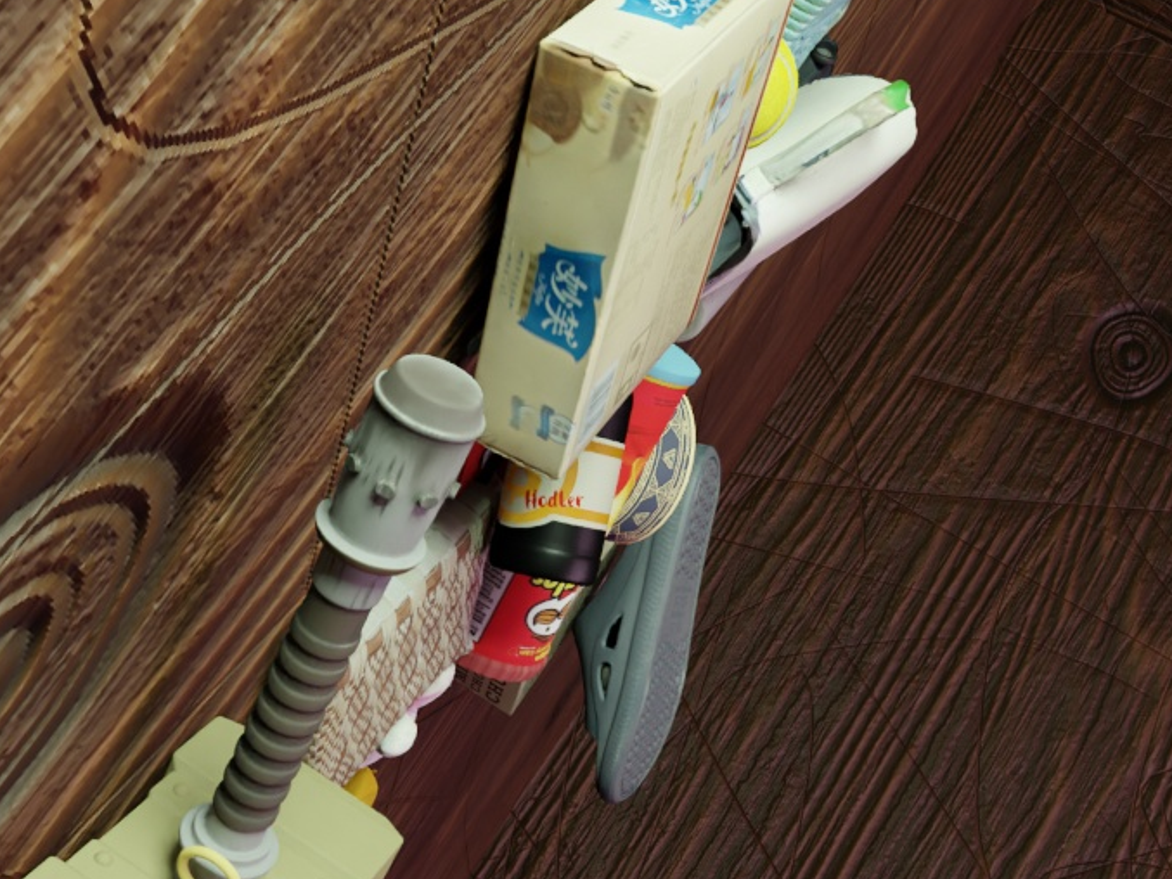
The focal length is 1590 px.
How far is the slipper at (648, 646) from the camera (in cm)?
114.2
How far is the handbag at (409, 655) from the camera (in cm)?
82.6
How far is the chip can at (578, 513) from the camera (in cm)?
93.7
